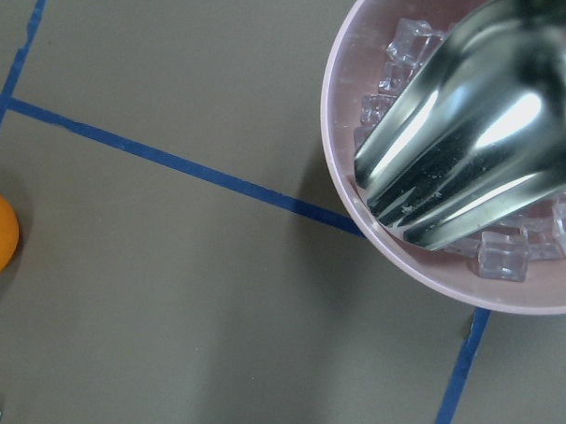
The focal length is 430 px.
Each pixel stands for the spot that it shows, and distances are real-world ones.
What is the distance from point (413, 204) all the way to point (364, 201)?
0.028 metres

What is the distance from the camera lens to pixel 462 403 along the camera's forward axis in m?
0.297

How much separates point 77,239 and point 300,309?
18.4 cm

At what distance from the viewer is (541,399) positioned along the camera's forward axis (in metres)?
0.290

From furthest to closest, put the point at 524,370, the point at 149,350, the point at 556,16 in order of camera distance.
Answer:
1. the point at 149,350
2. the point at 524,370
3. the point at 556,16

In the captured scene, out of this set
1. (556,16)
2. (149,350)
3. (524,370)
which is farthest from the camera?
(149,350)

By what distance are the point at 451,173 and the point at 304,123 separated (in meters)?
0.122

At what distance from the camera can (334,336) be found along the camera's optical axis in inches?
12.23

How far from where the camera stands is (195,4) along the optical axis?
338 millimetres

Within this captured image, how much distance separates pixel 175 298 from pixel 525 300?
232mm

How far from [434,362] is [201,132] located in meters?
0.238

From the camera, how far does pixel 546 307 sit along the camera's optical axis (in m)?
0.208

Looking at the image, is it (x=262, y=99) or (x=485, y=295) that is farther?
(x=262, y=99)

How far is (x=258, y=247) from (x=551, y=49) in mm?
215

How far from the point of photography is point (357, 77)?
0.869 feet

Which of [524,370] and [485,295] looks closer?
[485,295]

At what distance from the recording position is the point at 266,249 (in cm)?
32.1

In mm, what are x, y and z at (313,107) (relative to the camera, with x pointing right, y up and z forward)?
(23, 78, 321)

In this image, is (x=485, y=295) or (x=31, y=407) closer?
(x=485, y=295)

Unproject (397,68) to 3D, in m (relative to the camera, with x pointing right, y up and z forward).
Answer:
(0.074, 0.093, 0.279)

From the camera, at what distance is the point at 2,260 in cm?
32.2

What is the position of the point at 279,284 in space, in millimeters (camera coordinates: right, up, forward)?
(-3, -53, 318)

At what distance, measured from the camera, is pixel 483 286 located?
0.239 m
